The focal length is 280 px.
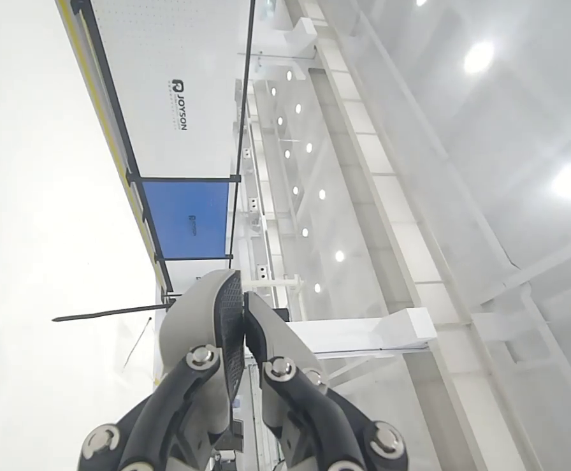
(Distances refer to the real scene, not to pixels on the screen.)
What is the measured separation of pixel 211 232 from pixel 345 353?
81.66 inches

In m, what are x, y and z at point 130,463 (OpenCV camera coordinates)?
(-0.034, 0.051, 0.051)

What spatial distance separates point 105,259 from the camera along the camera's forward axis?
1.234ft

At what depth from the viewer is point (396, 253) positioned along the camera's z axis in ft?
12.270

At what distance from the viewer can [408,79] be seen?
4.415 m

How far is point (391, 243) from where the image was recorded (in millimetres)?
3830

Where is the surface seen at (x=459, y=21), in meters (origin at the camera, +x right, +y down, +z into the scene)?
(1.849, -2.307, 3.988)

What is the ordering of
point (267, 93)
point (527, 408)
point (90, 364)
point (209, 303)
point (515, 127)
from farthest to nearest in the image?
1. point (267, 93)
2. point (515, 127)
3. point (527, 408)
4. point (90, 364)
5. point (209, 303)

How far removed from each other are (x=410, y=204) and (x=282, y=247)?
2138 millimetres

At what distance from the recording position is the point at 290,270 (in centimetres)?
513.3

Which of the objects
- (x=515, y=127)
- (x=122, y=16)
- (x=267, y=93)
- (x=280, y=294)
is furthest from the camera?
(x=267, y=93)

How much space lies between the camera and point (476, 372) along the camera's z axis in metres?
2.997

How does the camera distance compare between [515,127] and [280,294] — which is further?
[280,294]

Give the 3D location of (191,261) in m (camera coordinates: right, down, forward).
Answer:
(-0.947, 0.275, 2.695)

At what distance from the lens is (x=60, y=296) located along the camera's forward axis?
0.248 m

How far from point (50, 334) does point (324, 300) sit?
14.974 ft

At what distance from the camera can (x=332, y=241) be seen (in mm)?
4620

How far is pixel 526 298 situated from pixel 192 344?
3.635 meters

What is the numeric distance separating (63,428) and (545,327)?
3580 millimetres

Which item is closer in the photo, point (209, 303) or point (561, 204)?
point (209, 303)

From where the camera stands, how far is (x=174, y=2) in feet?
4.942

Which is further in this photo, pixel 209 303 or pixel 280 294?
pixel 280 294

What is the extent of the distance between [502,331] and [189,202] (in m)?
3.190
